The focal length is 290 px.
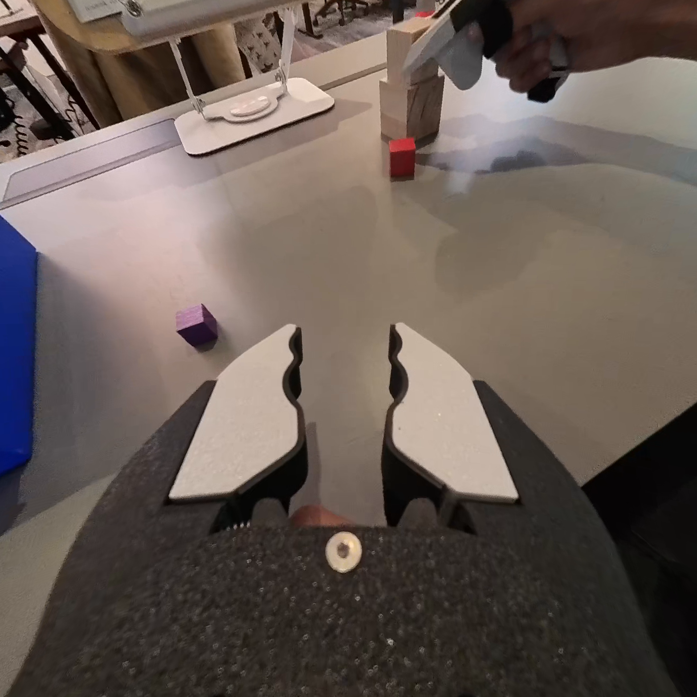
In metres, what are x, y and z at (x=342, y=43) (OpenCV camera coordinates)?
(-0.059, -3.185, 3.056)

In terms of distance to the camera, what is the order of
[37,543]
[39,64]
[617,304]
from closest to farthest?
1. [37,543]
2. [617,304]
3. [39,64]

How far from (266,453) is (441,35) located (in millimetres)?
360

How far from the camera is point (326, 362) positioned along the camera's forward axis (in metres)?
0.20

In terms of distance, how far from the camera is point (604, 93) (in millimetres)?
343

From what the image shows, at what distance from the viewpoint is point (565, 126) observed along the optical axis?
0.32m

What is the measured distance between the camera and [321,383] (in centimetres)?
19.1

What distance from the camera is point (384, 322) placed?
21.0cm

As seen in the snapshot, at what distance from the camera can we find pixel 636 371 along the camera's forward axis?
16.8 cm

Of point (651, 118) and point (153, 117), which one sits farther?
point (153, 117)

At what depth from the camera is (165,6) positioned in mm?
275

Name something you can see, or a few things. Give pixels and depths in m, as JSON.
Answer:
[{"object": "red cube", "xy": [403, 156], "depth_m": 0.290}, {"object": "grey table", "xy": [377, 245], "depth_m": 0.255}, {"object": "blue box", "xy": [14, 339], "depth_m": 0.223}, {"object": "purple cube", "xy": [196, 324], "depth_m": 0.205}]

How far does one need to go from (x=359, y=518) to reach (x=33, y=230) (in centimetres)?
48.4

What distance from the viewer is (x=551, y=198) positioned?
0.847 feet

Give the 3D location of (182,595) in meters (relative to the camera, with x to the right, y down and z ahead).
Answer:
(-0.025, 0.037, 0.044)

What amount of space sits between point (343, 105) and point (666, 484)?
21.97 inches

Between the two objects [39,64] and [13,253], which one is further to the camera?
[39,64]

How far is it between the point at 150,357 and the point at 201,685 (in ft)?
0.75
